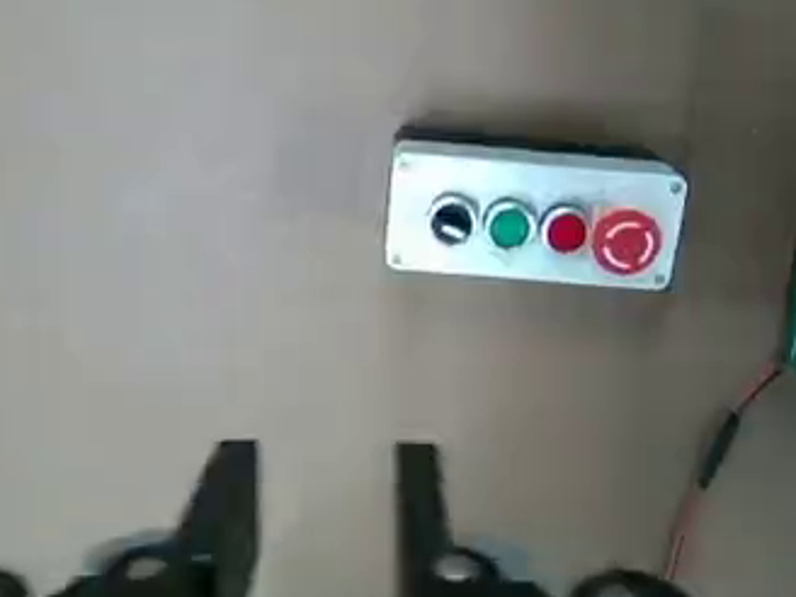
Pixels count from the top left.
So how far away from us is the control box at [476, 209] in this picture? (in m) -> ~0.544 m
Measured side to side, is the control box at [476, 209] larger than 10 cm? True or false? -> false
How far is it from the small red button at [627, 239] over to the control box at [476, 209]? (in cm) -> ~8.7 cm
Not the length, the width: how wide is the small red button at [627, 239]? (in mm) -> ~39 mm
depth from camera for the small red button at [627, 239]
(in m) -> ~0.534 m
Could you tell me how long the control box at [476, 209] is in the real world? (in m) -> ~0.171 m
